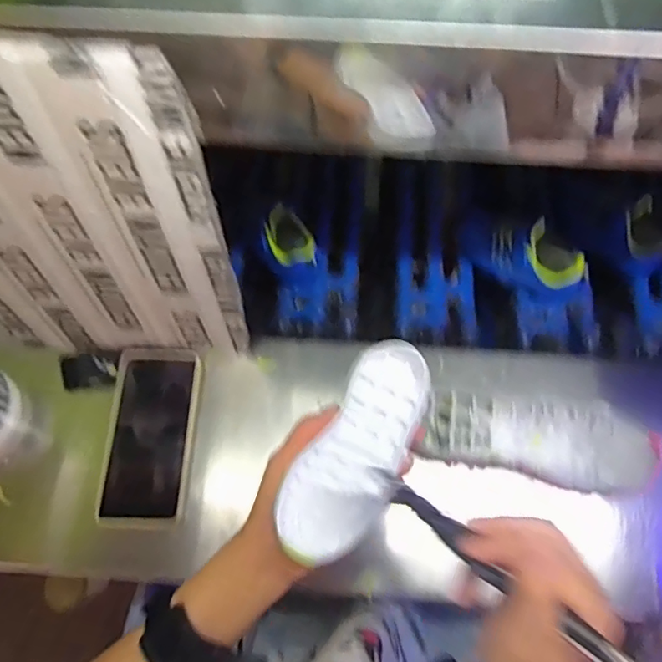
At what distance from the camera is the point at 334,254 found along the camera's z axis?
26.12 inches

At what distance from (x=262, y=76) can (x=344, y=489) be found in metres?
0.27

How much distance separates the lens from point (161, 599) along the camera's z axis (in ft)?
1.25

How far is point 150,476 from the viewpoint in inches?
20.57

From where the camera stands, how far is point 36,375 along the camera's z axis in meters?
0.66

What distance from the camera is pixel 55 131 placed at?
13.90 inches

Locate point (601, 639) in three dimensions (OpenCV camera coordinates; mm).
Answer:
(132, 150, 257)

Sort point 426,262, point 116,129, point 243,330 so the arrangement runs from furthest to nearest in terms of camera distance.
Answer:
point 426,262
point 243,330
point 116,129

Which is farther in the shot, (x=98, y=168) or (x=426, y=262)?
(x=426, y=262)

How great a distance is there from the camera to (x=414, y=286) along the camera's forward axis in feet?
2.15

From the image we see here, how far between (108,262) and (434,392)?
321mm

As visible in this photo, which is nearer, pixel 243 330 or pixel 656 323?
pixel 243 330

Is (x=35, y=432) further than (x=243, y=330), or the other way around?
(x=35, y=432)

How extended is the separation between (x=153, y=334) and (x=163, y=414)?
0.263 ft

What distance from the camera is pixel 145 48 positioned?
306 millimetres

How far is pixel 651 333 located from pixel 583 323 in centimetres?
7.6

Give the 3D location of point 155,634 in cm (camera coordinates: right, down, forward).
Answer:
(-11.9, 20.7, 37.3)

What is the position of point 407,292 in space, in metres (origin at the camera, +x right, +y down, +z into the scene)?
(0.093, -0.047, 0.653)

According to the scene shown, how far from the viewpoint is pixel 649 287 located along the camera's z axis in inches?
24.65

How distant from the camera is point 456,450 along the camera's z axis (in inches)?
20.21

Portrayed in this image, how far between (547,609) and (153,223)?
360 mm

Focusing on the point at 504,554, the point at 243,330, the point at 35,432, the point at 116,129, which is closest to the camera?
the point at 504,554

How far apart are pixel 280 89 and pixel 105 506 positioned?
40.2 cm
